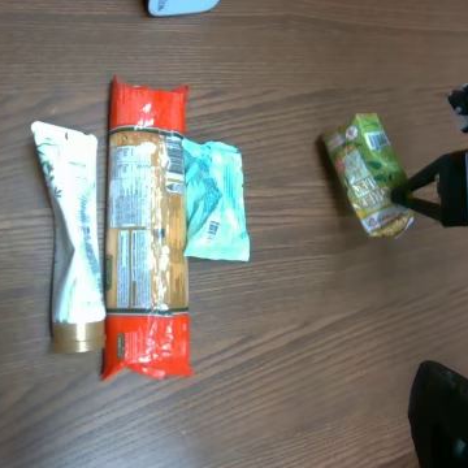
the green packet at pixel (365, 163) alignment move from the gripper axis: 20.6 centimeters right, then 6.2 centimeters down
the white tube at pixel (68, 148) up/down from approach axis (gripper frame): 3.0 centimeters down
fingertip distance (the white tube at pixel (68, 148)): 34.2 centimeters
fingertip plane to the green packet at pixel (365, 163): 38.6 centimeters
